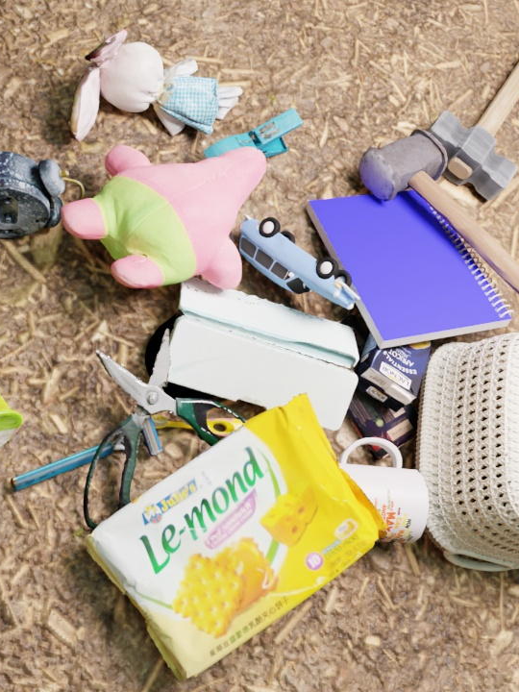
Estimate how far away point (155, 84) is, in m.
0.915
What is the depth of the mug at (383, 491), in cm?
89.1
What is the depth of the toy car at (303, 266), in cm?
93.5
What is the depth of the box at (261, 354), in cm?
90.6
